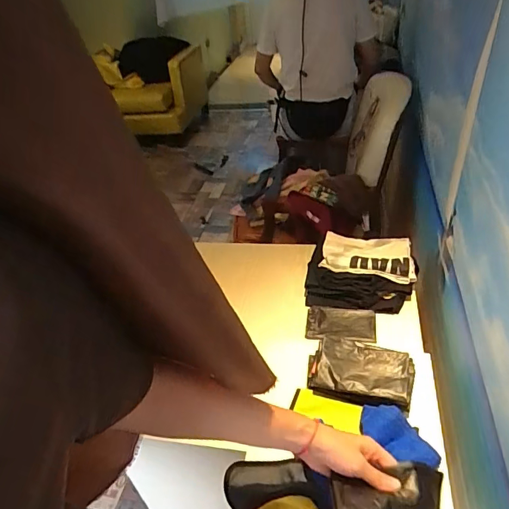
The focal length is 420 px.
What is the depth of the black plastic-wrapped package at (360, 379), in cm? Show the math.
Opposite edges: (308, 362), (414, 381)
True size ~ 18.2 cm
Apparent size = sqrt((414 - 308)**2 + (381 - 362)**2) = 108 px
Distance from the camera = focal length * true size / apparent size = 420 * 18.2 / 108 = 70.8 cm
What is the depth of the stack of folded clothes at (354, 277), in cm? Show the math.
Opposite edges: (306, 272), (417, 272)
True size ~ 25.5 cm
Apparent size = 417 - 306 = 111 px
Distance from the camera = focal length * true size / apparent size = 420 * 25.5 / 111 = 96.5 cm
